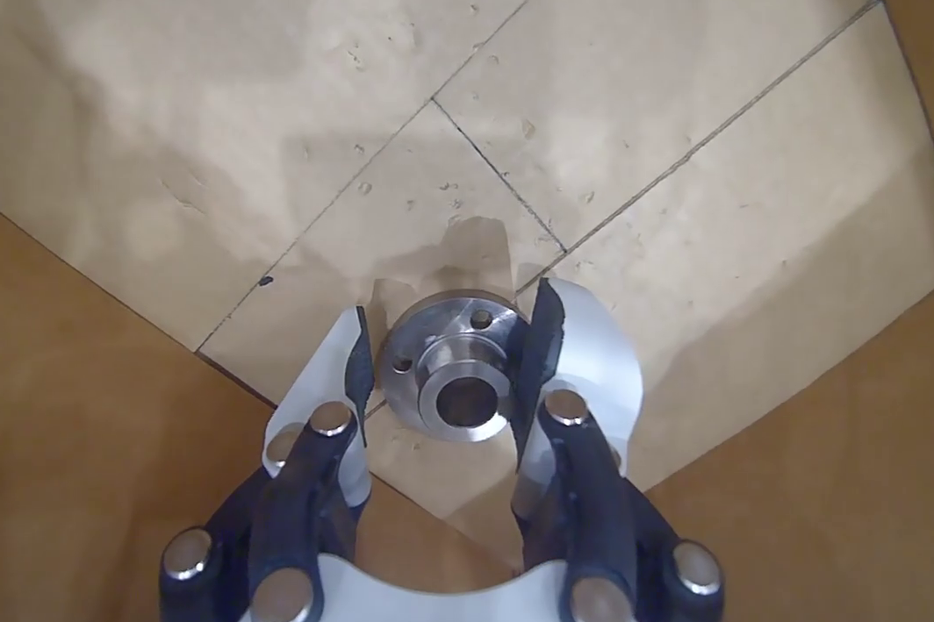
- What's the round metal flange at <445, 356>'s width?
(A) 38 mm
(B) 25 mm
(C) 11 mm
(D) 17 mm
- (A)
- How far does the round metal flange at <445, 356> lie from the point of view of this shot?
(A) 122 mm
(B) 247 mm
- (A)
